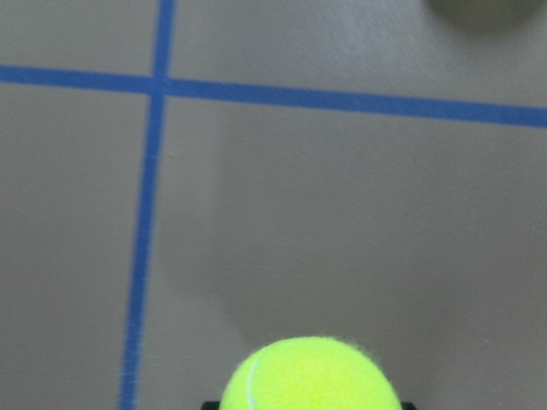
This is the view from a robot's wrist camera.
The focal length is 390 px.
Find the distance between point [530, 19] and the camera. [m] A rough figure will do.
0.21
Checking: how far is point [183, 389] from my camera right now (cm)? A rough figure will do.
23
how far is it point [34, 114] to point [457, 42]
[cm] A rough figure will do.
25
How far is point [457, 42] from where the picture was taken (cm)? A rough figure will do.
22
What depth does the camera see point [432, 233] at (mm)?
216
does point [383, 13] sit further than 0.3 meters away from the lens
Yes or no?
no
